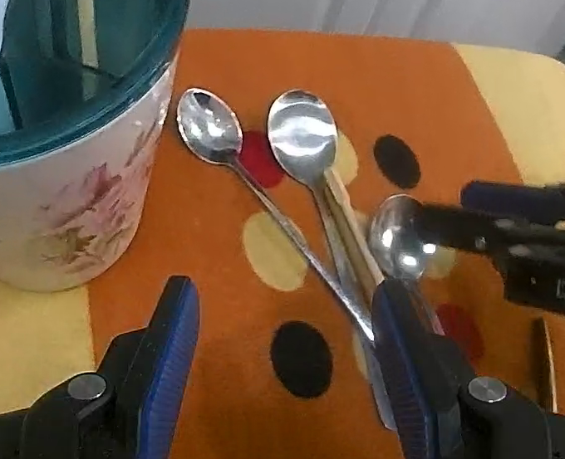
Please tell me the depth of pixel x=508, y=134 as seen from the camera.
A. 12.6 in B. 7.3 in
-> A.
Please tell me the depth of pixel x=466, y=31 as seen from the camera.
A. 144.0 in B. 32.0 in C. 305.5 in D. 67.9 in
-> B.
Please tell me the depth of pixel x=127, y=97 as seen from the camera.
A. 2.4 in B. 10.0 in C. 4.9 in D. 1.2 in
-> C.
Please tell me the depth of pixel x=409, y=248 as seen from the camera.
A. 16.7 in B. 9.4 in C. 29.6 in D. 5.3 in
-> B.
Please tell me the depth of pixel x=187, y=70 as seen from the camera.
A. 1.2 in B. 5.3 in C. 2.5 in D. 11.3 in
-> D.
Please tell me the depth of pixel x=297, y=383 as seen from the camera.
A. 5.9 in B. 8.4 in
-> B.
